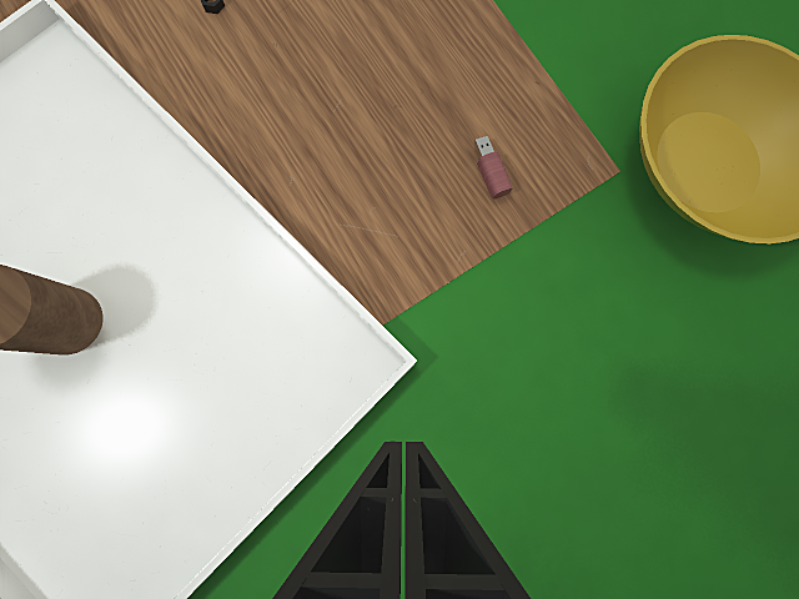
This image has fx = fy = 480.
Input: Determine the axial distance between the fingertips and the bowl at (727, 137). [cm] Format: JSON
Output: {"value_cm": 22.0}
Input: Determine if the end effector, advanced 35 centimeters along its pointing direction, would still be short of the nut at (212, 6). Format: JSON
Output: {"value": false}
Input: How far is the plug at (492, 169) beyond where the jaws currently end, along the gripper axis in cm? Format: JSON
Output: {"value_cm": 19.0}
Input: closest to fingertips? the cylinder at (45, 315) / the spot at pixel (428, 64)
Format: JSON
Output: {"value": "cylinder at (45, 315)"}
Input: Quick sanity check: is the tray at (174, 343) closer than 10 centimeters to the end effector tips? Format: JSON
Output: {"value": false}
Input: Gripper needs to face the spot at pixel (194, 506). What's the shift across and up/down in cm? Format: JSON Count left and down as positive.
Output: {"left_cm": 11.1, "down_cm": 9.5}
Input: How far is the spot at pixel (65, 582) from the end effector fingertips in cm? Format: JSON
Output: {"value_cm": 23.4}
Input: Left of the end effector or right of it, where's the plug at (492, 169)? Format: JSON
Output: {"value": "right"}
